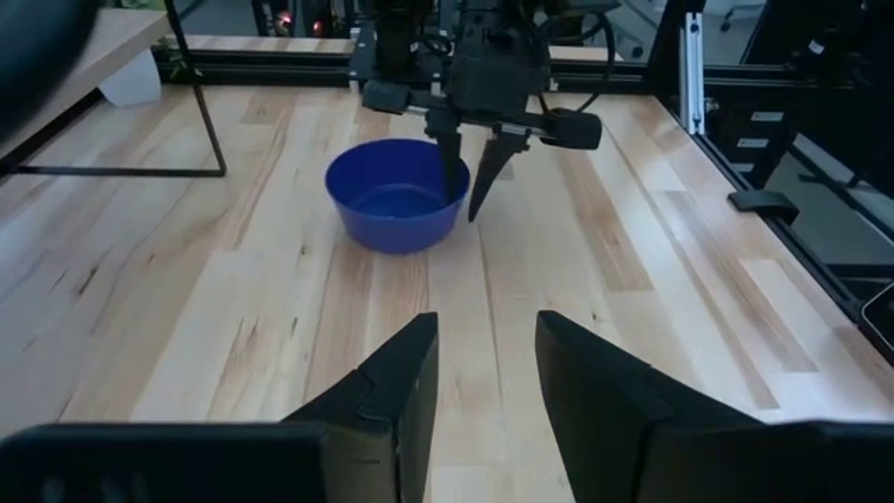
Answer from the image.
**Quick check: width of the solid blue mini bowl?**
The solid blue mini bowl: about 113 millimetres.

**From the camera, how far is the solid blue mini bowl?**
Approximately 431 millimetres.

